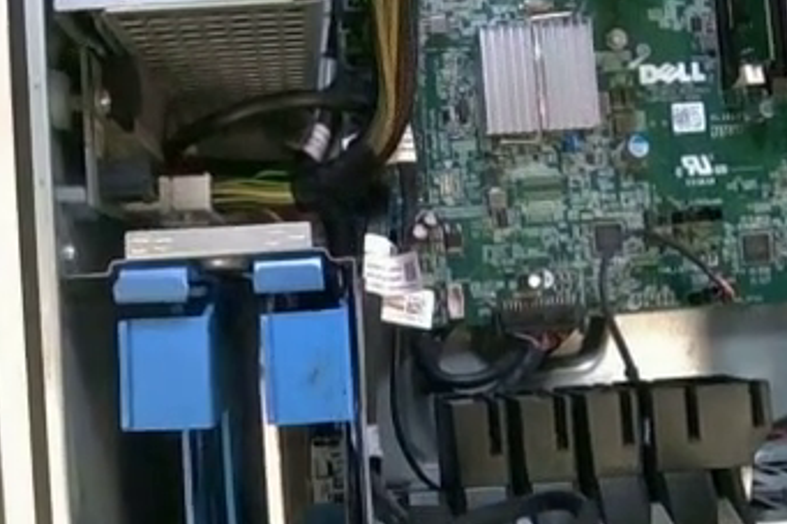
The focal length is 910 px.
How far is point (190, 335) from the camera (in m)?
0.216
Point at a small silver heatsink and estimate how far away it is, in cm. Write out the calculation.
Location: (538, 68)
Endpoints: (534, 19), (544, 132)
Size in the image = √((544 - 534)² + (132 - 19)²) = 113 px
Physical size ≈ 4.4 cm
Depth = focal length · physical size / size in the image = 910 · 4.4 / 113 = 35.4 cm
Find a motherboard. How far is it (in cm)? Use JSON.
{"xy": [730, 21], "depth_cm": 35.1}
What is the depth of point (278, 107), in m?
0.272
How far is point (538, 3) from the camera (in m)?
0.359
